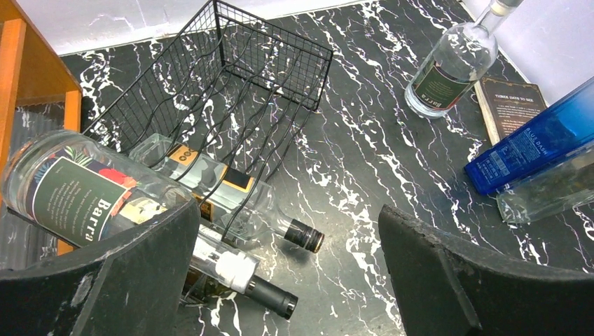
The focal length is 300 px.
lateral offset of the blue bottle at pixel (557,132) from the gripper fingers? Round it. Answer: Right by 0.35 m.
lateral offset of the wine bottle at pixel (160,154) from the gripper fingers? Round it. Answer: Left by 0.17 m.
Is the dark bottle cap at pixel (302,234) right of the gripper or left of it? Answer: Right.
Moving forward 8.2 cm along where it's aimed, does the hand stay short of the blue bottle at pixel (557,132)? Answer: Yep.
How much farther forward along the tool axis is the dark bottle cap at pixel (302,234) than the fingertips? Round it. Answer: ~0.10 m.
